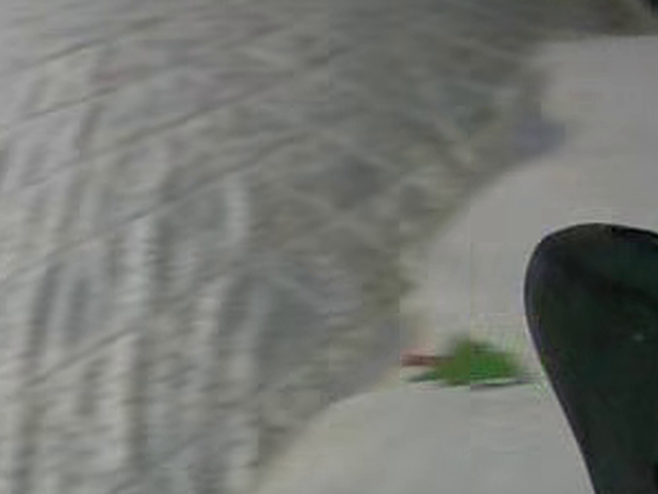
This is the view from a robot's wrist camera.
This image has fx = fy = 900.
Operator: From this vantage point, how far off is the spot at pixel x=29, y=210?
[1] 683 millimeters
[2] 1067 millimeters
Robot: [1] 683 millimeters
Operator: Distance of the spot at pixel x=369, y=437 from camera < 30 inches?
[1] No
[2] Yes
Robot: [2] Yes
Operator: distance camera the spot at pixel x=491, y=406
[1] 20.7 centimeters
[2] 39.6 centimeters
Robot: [2] 39.6 centimeters
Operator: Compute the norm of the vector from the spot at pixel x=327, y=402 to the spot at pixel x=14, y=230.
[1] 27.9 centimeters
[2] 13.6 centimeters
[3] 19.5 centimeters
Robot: [1] 27.9 centimeters
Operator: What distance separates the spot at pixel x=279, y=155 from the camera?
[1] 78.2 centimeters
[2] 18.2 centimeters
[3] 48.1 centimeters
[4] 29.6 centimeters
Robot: [1] 78.2 centimeters
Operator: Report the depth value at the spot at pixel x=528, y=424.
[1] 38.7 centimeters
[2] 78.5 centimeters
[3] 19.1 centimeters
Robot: [1] 38.7 centimeters
